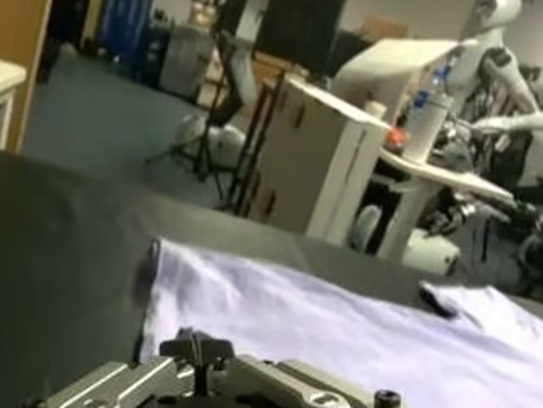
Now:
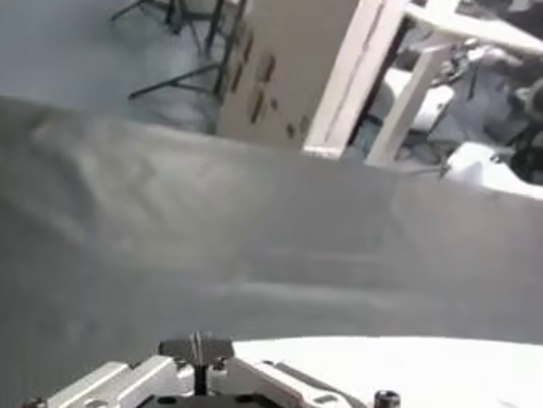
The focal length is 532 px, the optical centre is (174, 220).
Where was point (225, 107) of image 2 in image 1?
hidden
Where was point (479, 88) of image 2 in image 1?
[490, 251]
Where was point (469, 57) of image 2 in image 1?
[462, 212]
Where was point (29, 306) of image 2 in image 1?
[12, 255]
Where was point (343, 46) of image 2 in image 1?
[326, 180]
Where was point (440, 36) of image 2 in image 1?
[415, 180]
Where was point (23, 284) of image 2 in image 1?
[11, 244]
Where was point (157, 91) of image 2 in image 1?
hidden
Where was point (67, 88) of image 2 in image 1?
hidden
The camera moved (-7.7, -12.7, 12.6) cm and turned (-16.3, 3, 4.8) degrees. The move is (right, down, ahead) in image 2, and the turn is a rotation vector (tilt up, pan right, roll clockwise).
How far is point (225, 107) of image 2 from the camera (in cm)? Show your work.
Match in image 1: hidden, so can't triangulate
Depth ≈ 196.3 cm
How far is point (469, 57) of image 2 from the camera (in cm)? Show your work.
Match in image 1: (462, 212)
Lens distortion: small
With the camera's turn undone = (462, 212) rotated by (16.3, -3, -4.8) degrees = (433, 34)
Shift in x = 433 - 469 = -36 px
Pixels from centre = 433 - 174 = 259 px
Depth = (focal length · move right - pixels from centre · move ahead) / shift = (532 · (-7.7) - 259 · 12.6) / (-36) = (-4096.4 - 3263.4) / (-36) = -7359.8 / (-36) = 204.4 cm
